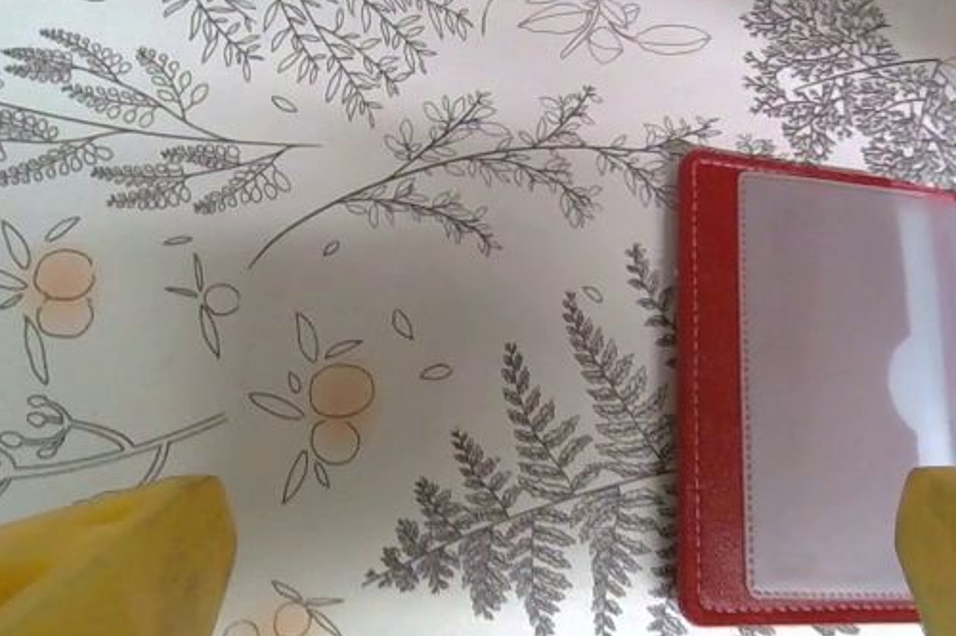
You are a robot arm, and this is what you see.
what's the side-to-side gap from the fingers to the red wallet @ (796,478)
Answer in meters.

0.052 m right

Robot self-check: advance 0.09 m in gripper direction; still short of the red wallet? Reply YES or NO.

NO

